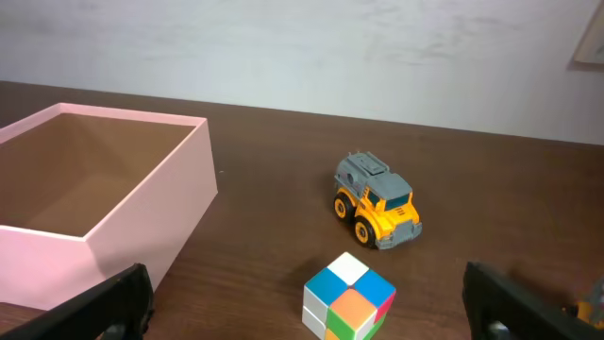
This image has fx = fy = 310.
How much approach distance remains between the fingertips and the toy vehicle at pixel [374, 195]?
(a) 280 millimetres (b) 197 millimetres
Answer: (b)
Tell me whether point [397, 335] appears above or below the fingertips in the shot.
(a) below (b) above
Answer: (a)
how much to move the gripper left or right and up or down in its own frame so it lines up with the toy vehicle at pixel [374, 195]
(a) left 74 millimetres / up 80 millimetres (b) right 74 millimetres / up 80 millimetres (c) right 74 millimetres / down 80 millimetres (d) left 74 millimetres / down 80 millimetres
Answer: (c)
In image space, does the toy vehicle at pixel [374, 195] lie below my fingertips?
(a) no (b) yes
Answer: (a)
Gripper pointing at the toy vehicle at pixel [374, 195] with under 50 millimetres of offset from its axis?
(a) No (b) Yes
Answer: (a)
